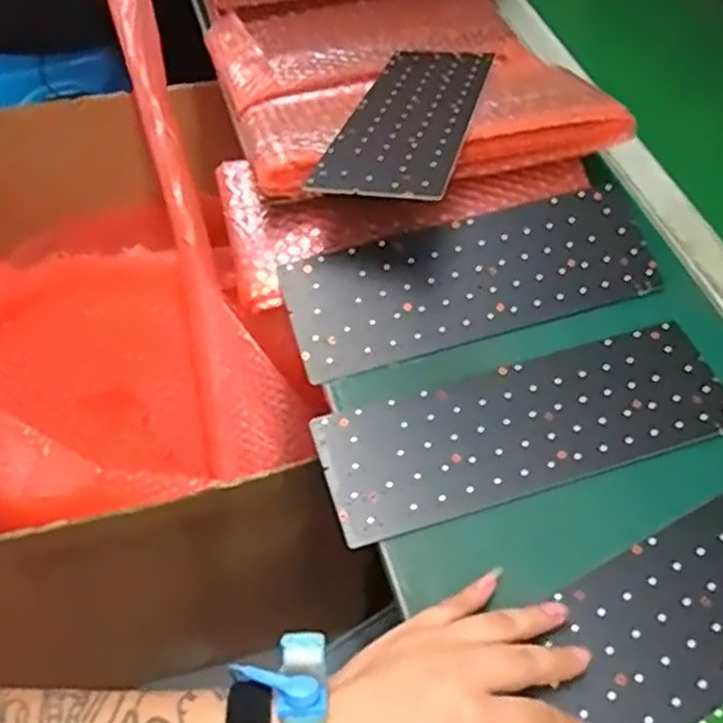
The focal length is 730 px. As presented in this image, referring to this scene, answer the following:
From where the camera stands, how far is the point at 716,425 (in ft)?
1.615

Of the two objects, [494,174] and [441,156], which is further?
[494,174]

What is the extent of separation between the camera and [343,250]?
21.28 inches

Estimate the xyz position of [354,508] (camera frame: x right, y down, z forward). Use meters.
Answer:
(-0.004, 0.092, 0.456)

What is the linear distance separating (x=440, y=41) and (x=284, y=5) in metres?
0.159

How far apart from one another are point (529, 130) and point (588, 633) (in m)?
0.352

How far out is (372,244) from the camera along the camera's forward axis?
54.8 cm

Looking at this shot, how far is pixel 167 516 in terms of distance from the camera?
64.9cm

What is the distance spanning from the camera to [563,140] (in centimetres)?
55.6

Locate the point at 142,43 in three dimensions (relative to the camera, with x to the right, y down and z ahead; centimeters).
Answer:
(-27.4, -39.8, 91.7)

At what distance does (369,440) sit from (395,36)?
0.429m

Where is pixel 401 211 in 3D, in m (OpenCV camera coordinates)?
(0.031, -0.115, 0.564)

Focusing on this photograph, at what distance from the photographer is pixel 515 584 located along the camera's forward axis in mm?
431

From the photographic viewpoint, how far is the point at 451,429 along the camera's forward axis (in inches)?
19.30

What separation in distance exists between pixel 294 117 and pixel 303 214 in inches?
3.46

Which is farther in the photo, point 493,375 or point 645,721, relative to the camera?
point 493,375

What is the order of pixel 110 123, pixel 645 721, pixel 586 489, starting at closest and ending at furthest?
pixel 645 721 < pixel 586 489 < pixel 110 123

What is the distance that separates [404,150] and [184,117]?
0.537m

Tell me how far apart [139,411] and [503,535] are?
0.534 metres

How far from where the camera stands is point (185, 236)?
85.6cm

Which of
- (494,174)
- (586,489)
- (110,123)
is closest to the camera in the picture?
(586,489)

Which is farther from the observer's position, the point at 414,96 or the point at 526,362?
the point at 414,96

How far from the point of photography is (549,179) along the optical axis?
0.584 meters
